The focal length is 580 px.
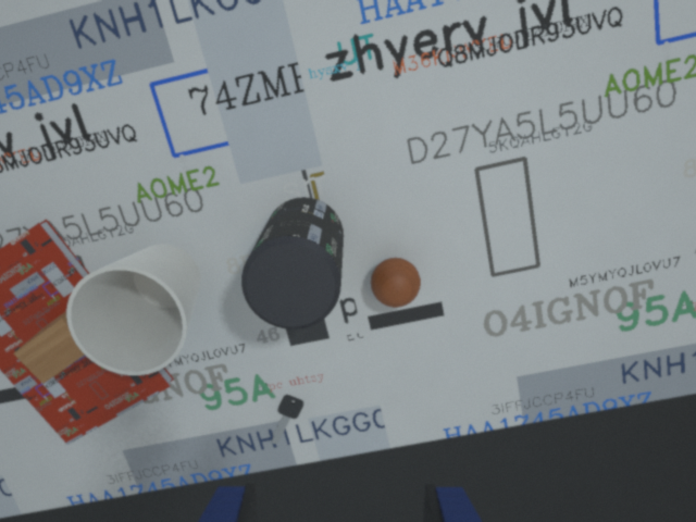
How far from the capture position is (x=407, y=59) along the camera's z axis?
446 millimetres

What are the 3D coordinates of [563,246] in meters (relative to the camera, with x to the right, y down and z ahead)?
(0.184, -0.013, 0.493)

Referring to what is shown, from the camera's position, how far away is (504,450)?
1311 mm

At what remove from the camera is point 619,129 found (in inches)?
18.18

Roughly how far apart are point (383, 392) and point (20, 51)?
41.6 centimetres

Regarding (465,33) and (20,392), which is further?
(20,392)

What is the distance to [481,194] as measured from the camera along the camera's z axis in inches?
18.87

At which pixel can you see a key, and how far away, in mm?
(287,414), 546 mm

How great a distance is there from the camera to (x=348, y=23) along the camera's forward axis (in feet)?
1.436

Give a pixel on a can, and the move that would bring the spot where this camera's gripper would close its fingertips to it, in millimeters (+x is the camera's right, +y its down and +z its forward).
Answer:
(296, 265), offset (-32, -47, 253)

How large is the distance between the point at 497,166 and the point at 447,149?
0.044m

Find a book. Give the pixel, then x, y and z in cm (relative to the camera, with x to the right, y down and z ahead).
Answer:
[23, 308], at (-28.4, 4.1, 50.2)

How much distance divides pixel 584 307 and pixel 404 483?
37.85 inches

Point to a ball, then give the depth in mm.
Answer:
(395, 282), 462 mm

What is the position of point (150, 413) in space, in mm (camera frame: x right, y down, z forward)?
(-189, 146, 551)

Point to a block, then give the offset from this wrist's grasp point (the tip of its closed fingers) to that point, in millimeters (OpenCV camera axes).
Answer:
(50, 350), offset (-236, 21, 340)

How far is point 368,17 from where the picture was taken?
43.6 cm

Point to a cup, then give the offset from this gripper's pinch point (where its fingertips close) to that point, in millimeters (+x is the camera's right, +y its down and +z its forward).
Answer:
(136, 310), offset (-179, -8, 373)

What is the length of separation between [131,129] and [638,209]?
16.61 inches

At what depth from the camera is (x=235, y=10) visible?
43.5cm

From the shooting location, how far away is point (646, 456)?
131.2 centimetres

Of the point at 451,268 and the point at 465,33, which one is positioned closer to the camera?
the point at 465,33
